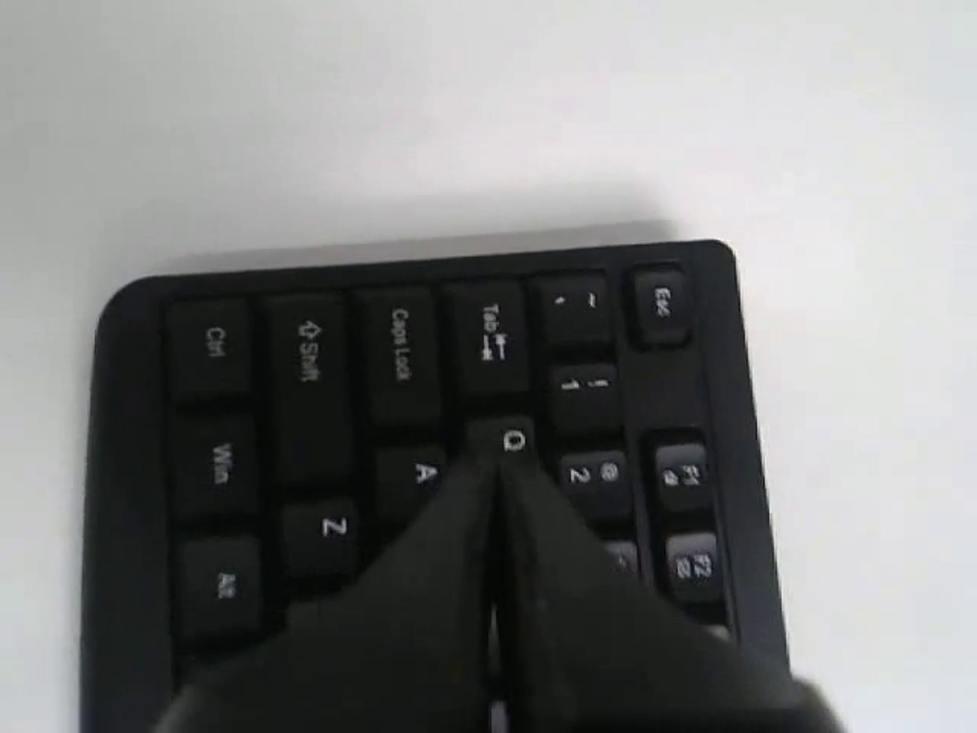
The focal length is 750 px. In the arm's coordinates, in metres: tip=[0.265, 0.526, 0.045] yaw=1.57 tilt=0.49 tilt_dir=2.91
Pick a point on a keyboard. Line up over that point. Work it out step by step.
Keyboard: pixel (283, 413)
Spot straight below the gripper: (461, 510)
Error right in the picture ≈ -0.039 m
Error up in the picture ≈ 0.021 m
Picture right, in the arm's axes = (cos(yaw), sin(yaw)) = (cos(1.57), sin(1.57)) = (0.001, 1.000)
Picture up, in the arm's axes = (-sin(yaw), cos(yaw)) = (-1.000, 0.001)
Move = error right · picture right + error up · picture up = -0.039 · (0.001, 1.000) + 0.021 · (-1.000, 0.001) = (-0.021, -0.039) m
Target = tip + move = (0.265, 0.526) + (-0.021, -0.039) = (0.244, 0.487) m
Distance to move = √((-0.021)² + (-0.039)²) = 0.044 m
Already lined up (within 0.02 m)? 0.044 ≥ 0.02, so no
